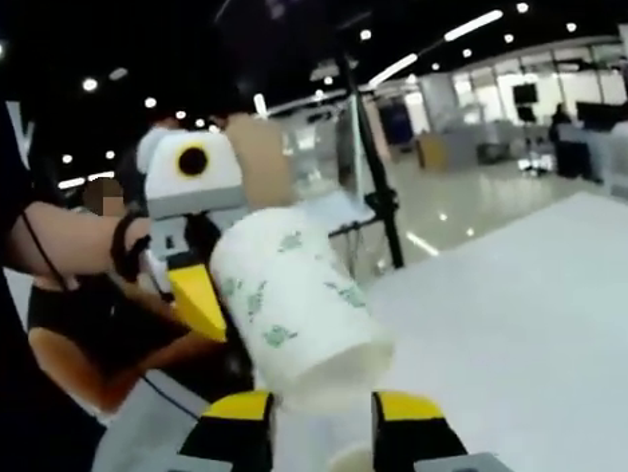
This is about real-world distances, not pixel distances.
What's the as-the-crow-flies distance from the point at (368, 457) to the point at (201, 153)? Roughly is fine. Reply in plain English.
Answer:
The distance is about 266 mm.
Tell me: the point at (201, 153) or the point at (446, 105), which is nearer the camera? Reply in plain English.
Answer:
The point at (201, 153), by the look of it.
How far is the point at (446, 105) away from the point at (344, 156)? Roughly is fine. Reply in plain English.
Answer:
Around 5093 mm.
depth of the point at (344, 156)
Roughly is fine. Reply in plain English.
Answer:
Estimated at 697 mm.
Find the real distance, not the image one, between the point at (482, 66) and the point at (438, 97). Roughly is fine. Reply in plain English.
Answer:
They're about 1158 mm apart.
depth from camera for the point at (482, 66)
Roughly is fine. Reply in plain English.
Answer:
About 3925 mm.
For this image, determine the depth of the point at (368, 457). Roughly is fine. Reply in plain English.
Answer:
Depth: 167 mm.
